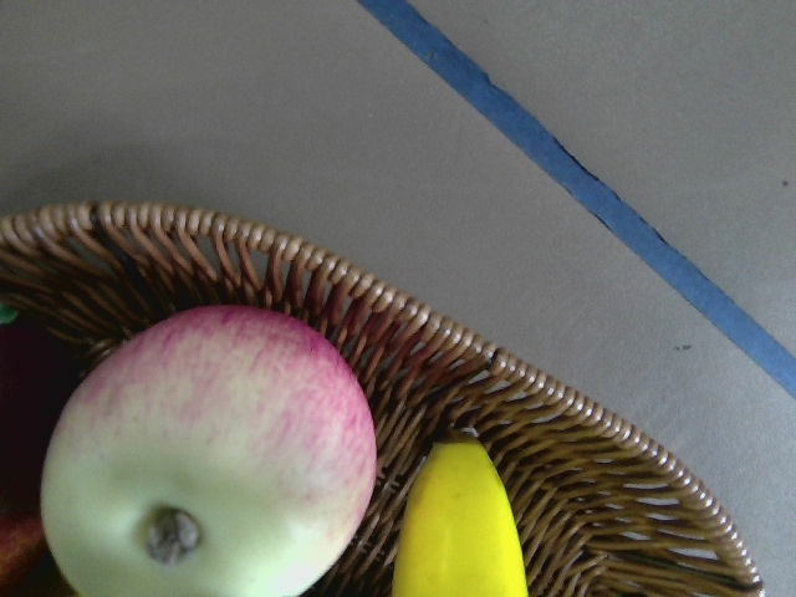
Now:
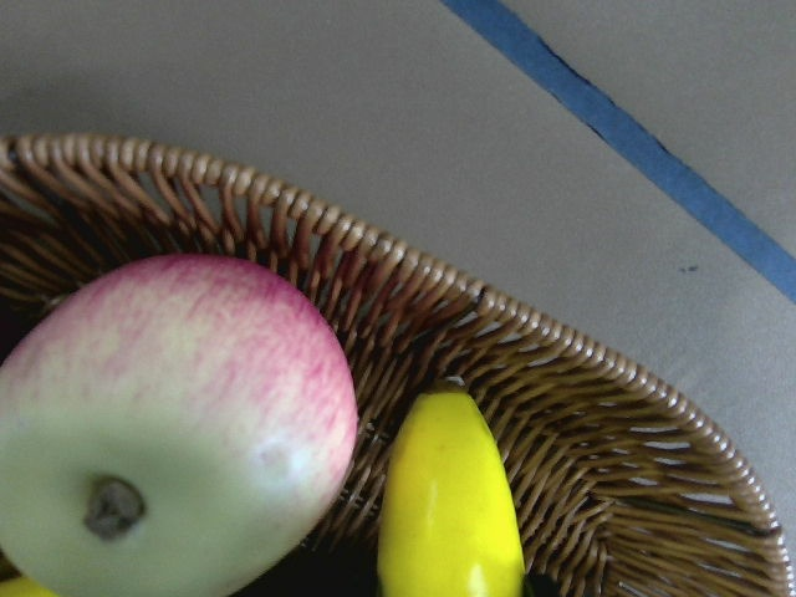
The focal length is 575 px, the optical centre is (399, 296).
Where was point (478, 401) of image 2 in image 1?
[487, 453]
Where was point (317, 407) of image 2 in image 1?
[352, 455]
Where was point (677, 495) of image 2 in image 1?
[666, 550]
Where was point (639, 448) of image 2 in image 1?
[632, 504]
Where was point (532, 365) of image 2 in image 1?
[536, 422]
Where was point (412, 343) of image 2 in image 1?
[426, 397]
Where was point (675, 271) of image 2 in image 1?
[669, 347]
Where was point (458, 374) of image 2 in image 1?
[470, 427]
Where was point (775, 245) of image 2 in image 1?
[759, 329]
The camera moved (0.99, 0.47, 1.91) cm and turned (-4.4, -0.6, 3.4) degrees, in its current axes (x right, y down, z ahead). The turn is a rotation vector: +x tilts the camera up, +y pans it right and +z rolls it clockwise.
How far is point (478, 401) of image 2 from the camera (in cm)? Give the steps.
Match in image 1: (487, 453)
Lens distortion: small
Without the rotation = (487, 453) rotated by (4.4, 0.6, -3.4) degrees = (499, 401)
Parallax in x = 499 - 478 = 21 px
Pixels from centre = 499 - 399 = 100 px
Depth = (focal length * move right - pixels from centre * move ahead) / parallax = (575 * 0.99 - 100 * 1.91) / 21 = (569.25 - 191) / 21 = 378.25 / 21 = 18.0 cm
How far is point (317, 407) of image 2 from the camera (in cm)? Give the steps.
Match in image 1: (352, 455)
Lens distortion: small
Without the rotation = (352, 455) rotated by (4.4, 0.6, -3.4) degrees = (367, 411)
Parallax in x = 367 - 317 = 50 px
Pixels from centre = 367 - 399 = -32 px
Depth = (focal length * move right - pixels from centre * move ahead) / parallax = (575 * 0.99 - (-32) * 1.91) / 50 = (569.25 - (-61.12)) / 50 = 630.37 / 50 = 12.6 cm
